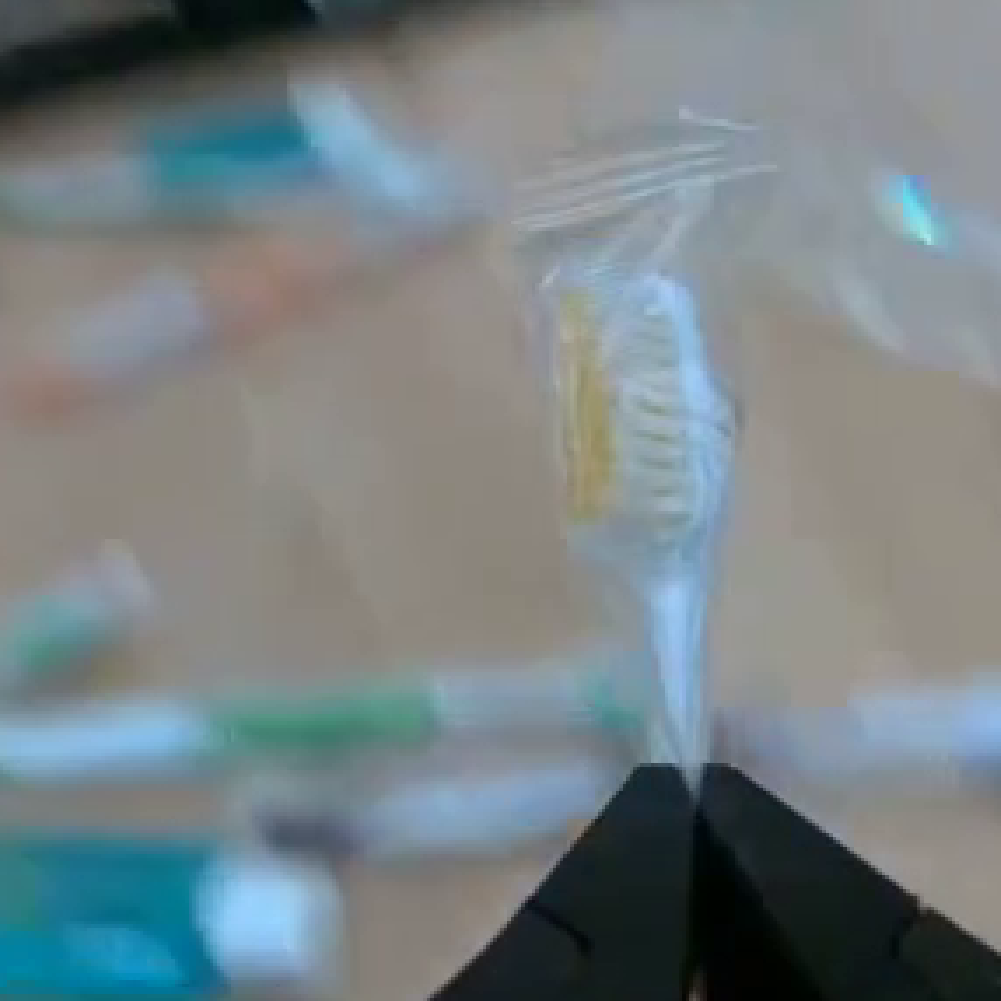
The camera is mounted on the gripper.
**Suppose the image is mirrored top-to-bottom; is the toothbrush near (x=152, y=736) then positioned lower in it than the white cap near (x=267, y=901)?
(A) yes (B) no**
(A) yes

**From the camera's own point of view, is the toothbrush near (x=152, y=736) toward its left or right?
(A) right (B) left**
(B) left

